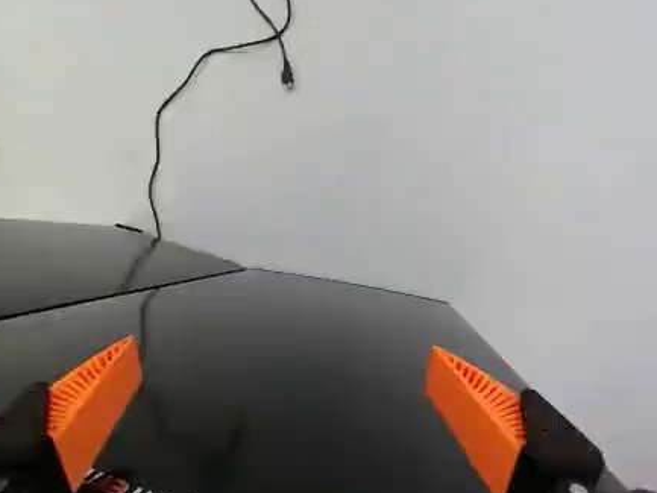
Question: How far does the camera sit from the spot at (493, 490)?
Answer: Its depth is about 0.125 m.

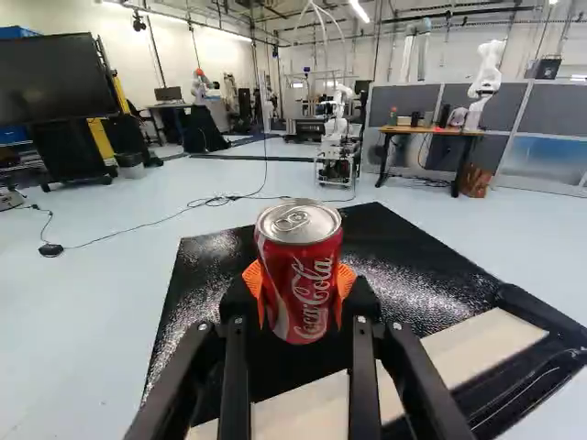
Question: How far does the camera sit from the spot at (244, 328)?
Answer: Its depth is about 0.116 m.

